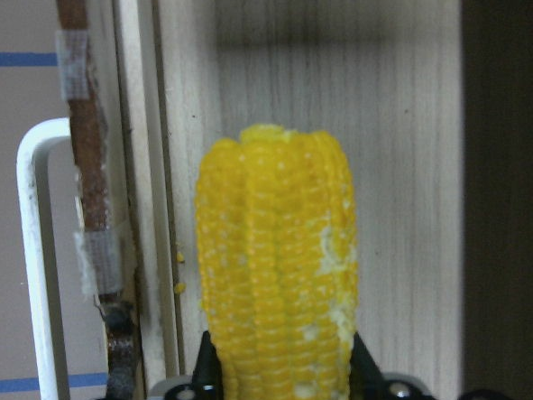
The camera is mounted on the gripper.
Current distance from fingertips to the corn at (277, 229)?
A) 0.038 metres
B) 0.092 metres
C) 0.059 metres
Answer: C)
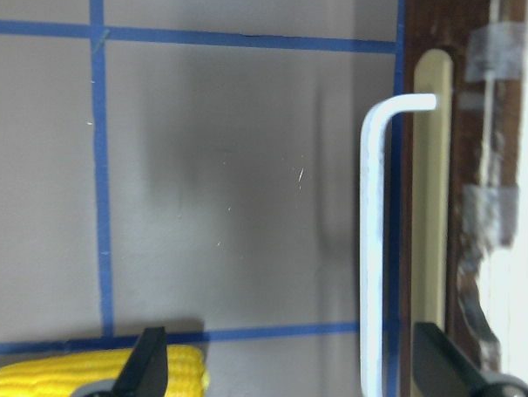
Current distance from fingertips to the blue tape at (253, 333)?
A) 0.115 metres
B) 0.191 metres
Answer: B)
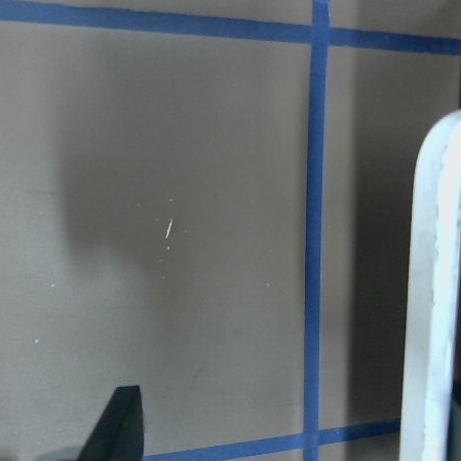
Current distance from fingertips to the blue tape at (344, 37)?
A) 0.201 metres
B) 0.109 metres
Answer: A)
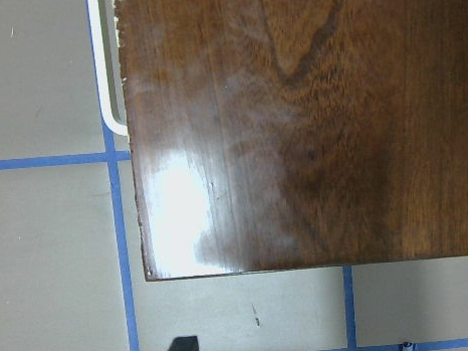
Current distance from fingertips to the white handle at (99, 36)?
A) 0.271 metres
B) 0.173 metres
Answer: A)
